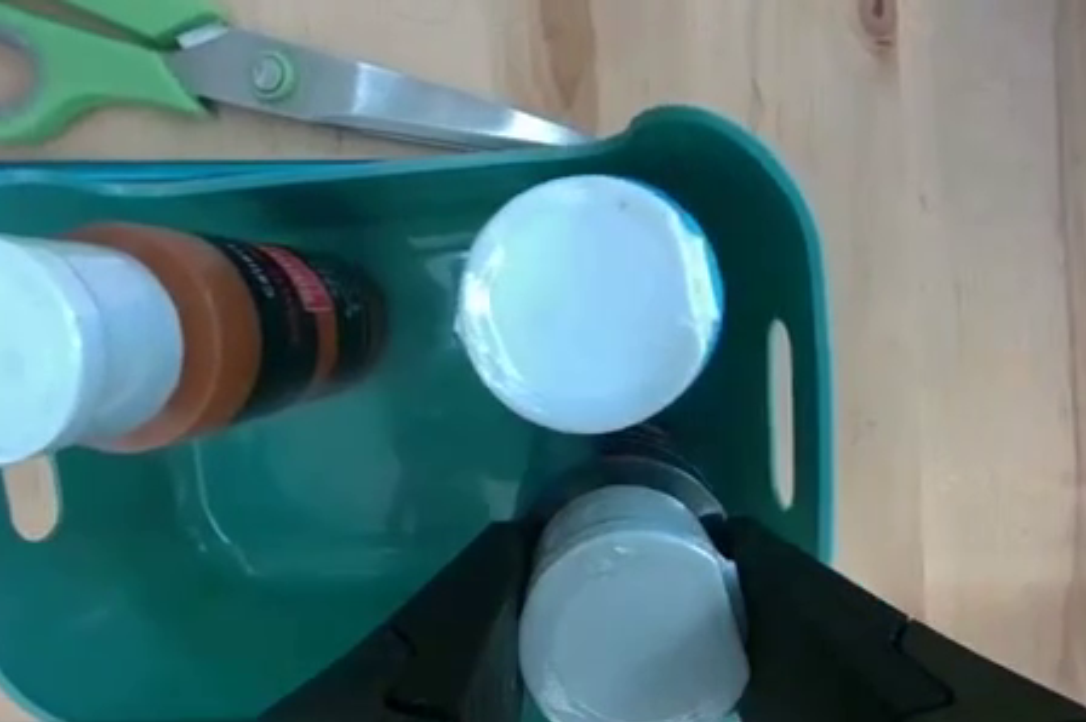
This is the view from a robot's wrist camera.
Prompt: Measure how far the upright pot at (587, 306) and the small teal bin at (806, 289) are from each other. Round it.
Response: 2 inches.

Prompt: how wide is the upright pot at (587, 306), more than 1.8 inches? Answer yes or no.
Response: No.

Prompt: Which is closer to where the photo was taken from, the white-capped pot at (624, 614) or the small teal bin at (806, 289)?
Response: The white-capped pot.

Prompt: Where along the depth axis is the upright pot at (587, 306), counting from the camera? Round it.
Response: 3 inches.

